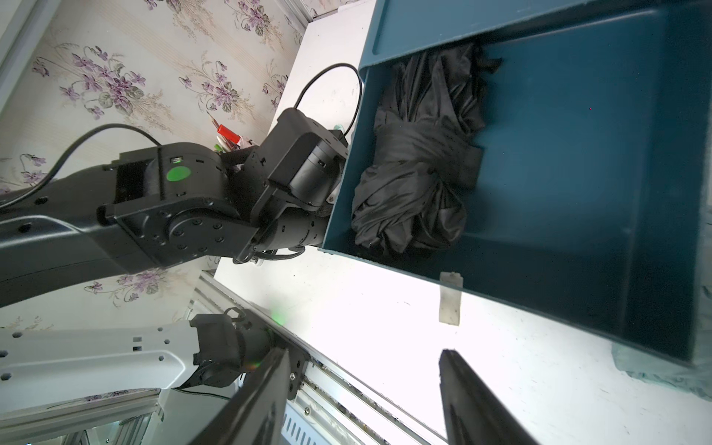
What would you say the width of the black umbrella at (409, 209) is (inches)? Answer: 3.2
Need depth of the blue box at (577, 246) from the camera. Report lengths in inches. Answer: 5.8
